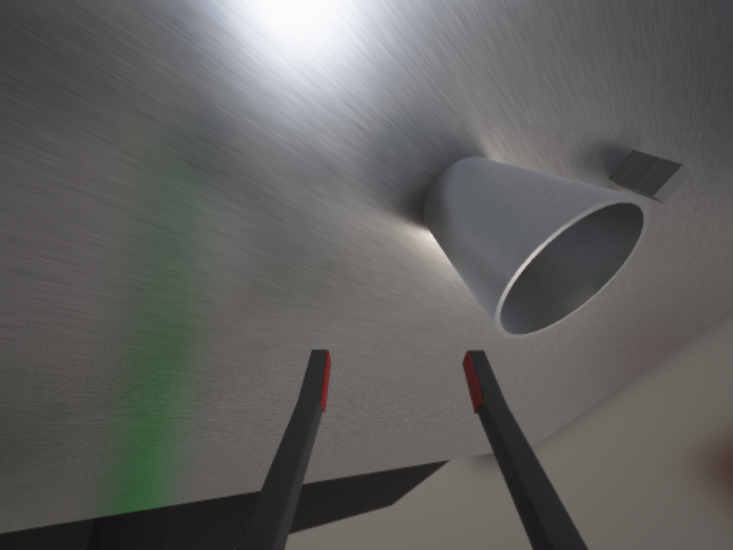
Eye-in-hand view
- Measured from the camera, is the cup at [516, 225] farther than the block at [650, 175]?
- No.
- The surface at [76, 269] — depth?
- 141 mm.
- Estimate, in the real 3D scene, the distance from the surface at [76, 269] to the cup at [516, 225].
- 206 mm.
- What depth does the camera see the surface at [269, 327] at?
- 211 mm.
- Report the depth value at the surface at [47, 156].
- 113 mm.
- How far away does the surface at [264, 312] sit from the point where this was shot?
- 201 mm.
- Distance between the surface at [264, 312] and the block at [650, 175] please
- 309 mm.
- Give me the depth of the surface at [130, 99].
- 112 mm.
